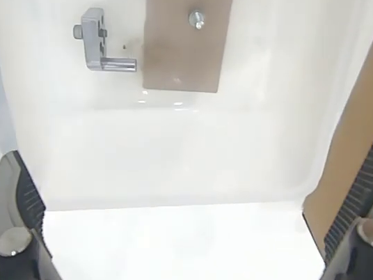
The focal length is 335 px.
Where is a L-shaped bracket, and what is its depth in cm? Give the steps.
Pixel: (95, 40)
Endpoints: (81, 19), (117, 72)
Size in the image = √((117 - 81)² + (72 - 19)²) = 64 px
Real size ≈ 4.5 cm
Distance = focal length · real size / size in the image = 335 · 4.5 / 64 = 23.6 cm
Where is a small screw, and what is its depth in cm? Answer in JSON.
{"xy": [197, 18], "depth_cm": 24.1}
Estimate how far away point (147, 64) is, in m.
0.261
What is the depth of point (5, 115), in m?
0.274
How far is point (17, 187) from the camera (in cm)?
9.9
